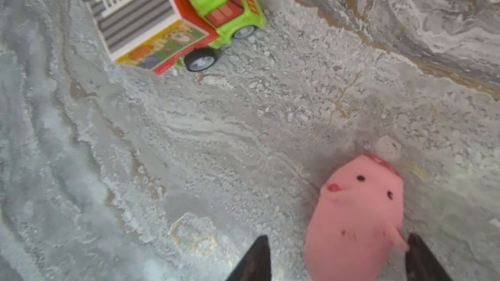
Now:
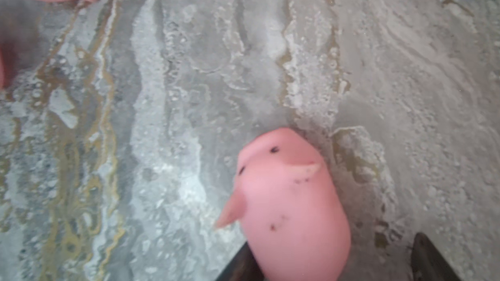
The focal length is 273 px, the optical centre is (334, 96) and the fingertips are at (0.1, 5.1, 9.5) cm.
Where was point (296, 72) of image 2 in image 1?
[123, 202]
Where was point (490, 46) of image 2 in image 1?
[247, 91]
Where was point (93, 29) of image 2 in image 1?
out of view
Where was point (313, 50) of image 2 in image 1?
[126, 179]
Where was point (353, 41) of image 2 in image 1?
[150, 153]
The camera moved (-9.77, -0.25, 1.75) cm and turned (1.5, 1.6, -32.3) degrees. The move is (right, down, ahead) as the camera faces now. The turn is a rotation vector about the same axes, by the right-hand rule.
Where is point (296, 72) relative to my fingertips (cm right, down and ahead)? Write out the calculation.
Same point in image 1: (123, 202)
Lens distortion: small
Corrected for the turn = (123, 202) rotated by (-1.5, -1.6, 32.3) degrees = (83, 77)
Disparity in x = 83 - 296 = -213 px
Pixels from centre = 83 - 334 = -251 px
Depth = (focal length · move right - pixels from centre · move ahead) / disparity = (273 · (-9.77) - (-251) · 1.75) / (-213) = (-2667.21 - (-439.25)) / (-213) = -2227.96 / (-213) = 10.5 cm
Right of the camera = (x - centre x) · depth / focal length = (296 - 334) · 10.5 / 273 = -1.5 cm
Down from the camera = (y - centre y) · depth / focal length = (72 - 96) · 10.5 / 273 = -0.9 cm
From the fingertips = (right, down, depth) - fingertips = (-1.5, -0.9, 10.5) - (0.1, 5.1, 9.5) = (-1.6, -6.0, 1.0) cm
Would the fingertips close on that exact spot? no
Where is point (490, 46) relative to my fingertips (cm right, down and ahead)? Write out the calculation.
Same point in image 1: (247, 91)
Lens distortion: small
Corrected for the turn = (247, 91) rotated by (-1.5, -1.6, 32.3) degrees = (253, 50)
Disparity in x = 253 - 490 = -237 px
Pixels from centre = 253 - 334 = -81 px
Depth = (focal length · move right - pixels from centre · move ahead) / disparity = (273 · (-9.77) - (-81) · 1.75) / (-237) = (-2667.21 - (-141.75)) / (-237) = -2525.46 / (-237) = 10.7 cm
Right of the camera ≈ 6.1 cm
Down from the camera ≈ -1.8 cm
From the fingertips = (right, down, depth) - fingertips = (6.1, -1.8, 10.7) - (0.1, 5.1, 9.5) = (6.0, -6.9, 1.2) cm
Would the fingertips close on that exact spot? no
